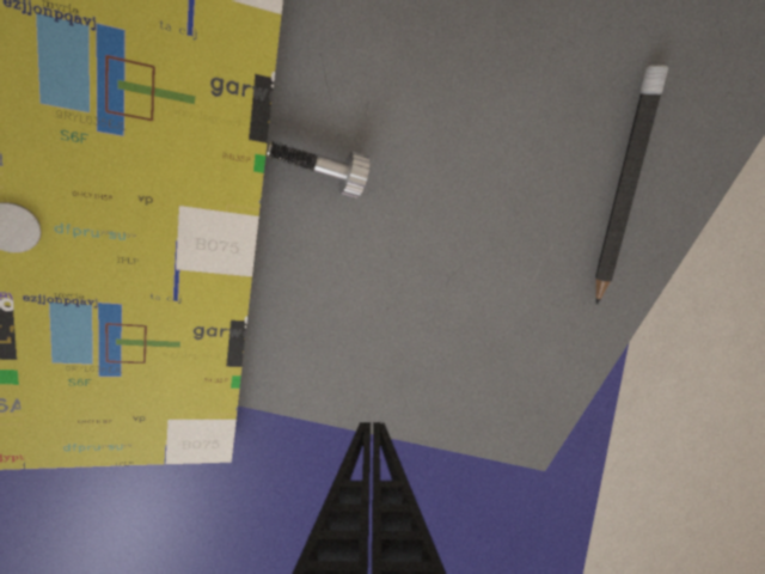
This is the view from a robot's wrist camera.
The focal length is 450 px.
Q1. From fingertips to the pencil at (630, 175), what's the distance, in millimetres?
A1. About 200 millimetres from the pencil at (630, 175).

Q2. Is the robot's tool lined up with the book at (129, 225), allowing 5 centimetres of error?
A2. No

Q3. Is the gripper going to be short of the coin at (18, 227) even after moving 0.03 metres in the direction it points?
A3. Yes

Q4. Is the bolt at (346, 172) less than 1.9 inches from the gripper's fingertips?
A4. No

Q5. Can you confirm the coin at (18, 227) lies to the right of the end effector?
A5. No

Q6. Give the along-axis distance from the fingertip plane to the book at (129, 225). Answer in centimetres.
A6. About 6.7 centimetres along the axis.

